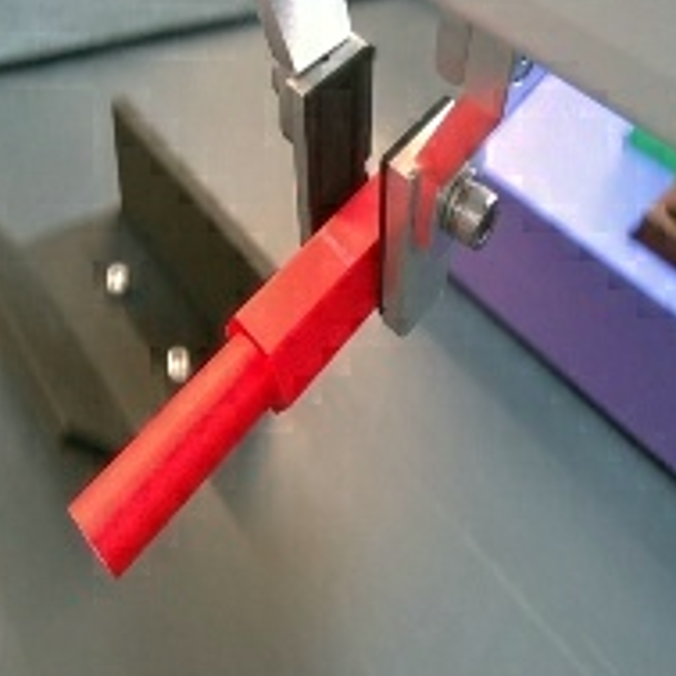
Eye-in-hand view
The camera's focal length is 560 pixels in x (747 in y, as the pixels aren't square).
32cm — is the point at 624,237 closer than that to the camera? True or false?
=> True
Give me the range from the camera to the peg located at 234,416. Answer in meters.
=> 0.129
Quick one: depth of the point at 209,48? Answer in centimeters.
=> 43.2
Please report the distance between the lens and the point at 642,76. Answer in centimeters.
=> 6.3
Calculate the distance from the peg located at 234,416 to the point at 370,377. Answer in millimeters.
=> 131
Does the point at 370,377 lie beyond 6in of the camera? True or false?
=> True
